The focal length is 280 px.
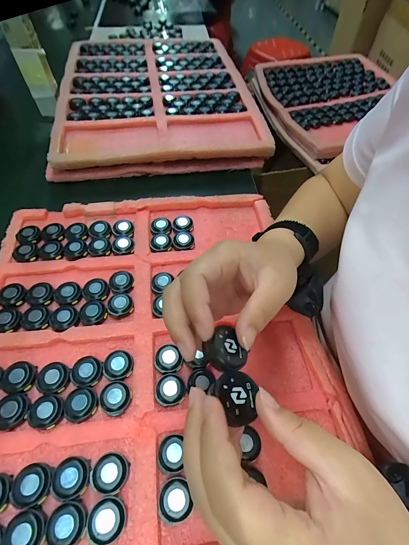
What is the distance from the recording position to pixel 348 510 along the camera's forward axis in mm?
123

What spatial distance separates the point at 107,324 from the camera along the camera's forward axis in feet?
1.023

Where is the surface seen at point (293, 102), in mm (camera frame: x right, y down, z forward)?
(258, -493, 812)

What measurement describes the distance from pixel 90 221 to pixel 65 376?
0.230 m

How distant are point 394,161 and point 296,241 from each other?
0.099 metres

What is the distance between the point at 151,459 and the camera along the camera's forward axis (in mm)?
245

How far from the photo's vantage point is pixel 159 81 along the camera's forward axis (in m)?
0.625

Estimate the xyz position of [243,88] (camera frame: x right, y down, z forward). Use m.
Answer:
(0.083, -0.396, 0.604)

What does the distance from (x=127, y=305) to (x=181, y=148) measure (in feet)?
0.937

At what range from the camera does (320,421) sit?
0.903ft

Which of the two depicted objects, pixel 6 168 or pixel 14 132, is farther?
pixel 6 168

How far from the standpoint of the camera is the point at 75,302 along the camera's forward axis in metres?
0.333

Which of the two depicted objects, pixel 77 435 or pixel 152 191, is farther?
pixel 152 191

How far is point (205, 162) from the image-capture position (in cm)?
49.2

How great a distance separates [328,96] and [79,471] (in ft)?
3.317

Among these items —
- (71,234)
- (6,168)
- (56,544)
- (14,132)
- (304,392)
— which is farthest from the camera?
(6,168)

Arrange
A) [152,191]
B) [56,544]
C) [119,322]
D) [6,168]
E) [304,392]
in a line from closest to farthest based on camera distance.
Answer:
1. [56,544]
2. [304,392]
3. [119,322]
4. [152,191]
5. [6,168]

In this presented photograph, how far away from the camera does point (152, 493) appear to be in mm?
232

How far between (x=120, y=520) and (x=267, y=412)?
17.0 cm

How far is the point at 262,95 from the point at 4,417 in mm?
962

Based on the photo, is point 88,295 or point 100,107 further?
point 100,107

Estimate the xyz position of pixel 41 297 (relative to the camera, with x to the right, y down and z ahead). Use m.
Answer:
(-0.190, 0.029, 0.327)

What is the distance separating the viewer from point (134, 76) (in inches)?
24.86
